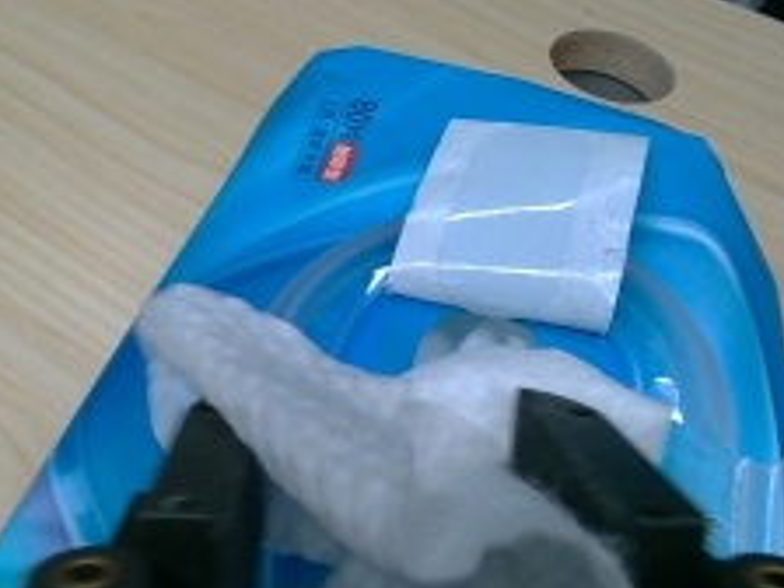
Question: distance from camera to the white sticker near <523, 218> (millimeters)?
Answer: about 134 millimeters

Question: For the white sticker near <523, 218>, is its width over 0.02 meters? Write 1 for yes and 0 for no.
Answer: 1

